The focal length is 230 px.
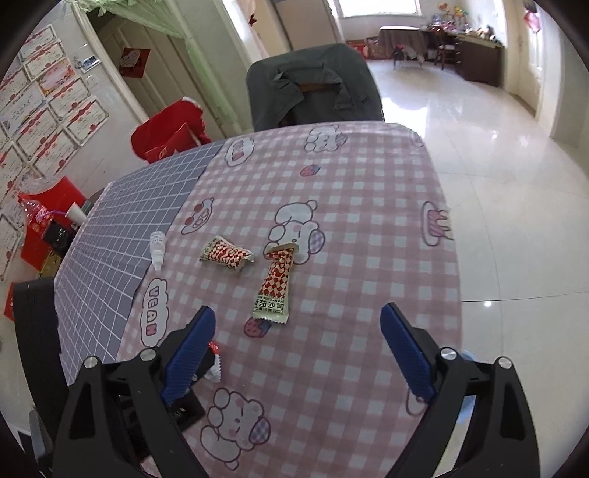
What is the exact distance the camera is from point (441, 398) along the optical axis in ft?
0.15

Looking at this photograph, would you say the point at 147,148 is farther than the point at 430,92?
No

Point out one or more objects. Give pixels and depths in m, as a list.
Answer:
- long checked wrapper (275,285): 0.201 m
- grey jacket (313,88): 0.753 m

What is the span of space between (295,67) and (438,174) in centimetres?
100.0

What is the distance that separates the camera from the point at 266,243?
0.788 ft

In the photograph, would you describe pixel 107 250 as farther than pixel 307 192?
Yes

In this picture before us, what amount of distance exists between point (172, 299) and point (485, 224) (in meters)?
1.29

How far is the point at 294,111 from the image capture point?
89.1 centimetres

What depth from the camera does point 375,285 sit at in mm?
181

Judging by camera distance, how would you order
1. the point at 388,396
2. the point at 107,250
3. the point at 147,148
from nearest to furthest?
the point at 388,396, the point at 107,250, the point at 147,148

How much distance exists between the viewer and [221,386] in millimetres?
168

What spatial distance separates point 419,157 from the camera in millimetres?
244

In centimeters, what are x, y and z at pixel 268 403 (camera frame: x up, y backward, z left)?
(-12.8, -15.1, 2.3)

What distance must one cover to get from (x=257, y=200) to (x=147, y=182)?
15.59 inches

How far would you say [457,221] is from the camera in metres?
0.93

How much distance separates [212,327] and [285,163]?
26.1 centimetres

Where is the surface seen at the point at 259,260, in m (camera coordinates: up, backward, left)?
(-0.015, -0.232, 0.038)

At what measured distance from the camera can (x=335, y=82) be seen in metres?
0.67
